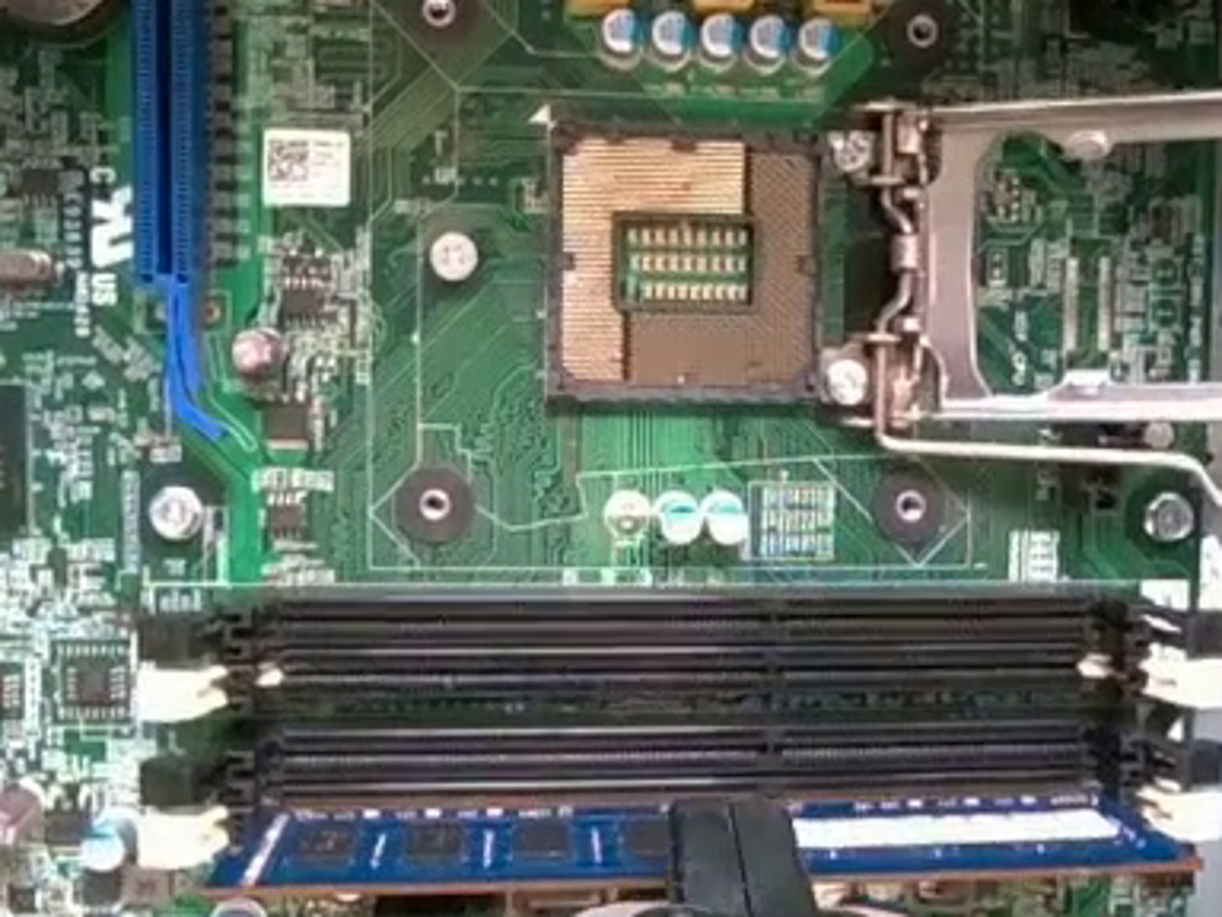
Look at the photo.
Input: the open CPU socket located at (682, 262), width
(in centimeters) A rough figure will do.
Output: About 4 centimeters
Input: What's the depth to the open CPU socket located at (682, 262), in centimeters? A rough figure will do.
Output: About 20 centimeters
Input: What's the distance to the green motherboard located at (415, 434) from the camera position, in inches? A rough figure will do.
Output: About 8 inches
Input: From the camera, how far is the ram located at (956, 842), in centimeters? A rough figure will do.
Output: About 18 centimeters
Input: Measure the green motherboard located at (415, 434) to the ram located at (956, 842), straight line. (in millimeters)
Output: About 99 millimeters
